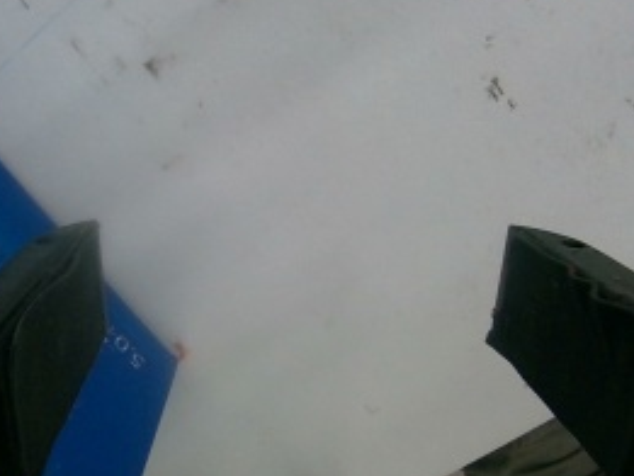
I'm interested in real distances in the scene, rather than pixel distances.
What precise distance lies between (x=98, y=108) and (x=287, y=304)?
125 millimetres

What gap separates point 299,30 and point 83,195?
119 millimetres

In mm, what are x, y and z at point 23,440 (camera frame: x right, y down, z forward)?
(-38, 26, 65)

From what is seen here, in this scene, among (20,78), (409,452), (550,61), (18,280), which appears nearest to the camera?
(18,280)

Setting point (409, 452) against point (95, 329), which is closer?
point (95, 329)

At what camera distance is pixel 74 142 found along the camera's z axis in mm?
217

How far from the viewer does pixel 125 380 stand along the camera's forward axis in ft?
0.685

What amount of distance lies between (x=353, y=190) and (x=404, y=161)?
2.5 centimetres

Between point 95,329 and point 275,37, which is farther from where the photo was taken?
point 275,37

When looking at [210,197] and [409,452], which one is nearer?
[210,197]

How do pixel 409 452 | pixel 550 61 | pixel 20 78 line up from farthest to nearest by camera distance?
1. pixel 409 452
2. pixel 550 61
3. pixel 20 78

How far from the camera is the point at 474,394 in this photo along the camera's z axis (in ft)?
0.926

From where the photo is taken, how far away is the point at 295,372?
26.7 cm

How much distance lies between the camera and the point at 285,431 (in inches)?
10.97

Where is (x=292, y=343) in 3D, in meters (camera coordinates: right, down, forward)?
(-0.013, 0.052, 0.262)

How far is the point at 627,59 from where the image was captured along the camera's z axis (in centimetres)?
23.3

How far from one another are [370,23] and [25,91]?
148 millimetres

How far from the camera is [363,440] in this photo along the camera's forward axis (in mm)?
285

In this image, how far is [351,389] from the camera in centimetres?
27.4

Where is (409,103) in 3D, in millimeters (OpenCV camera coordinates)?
(38, -57, 229)

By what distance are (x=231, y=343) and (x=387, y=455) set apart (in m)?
0.105

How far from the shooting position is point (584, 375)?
3.28 inches
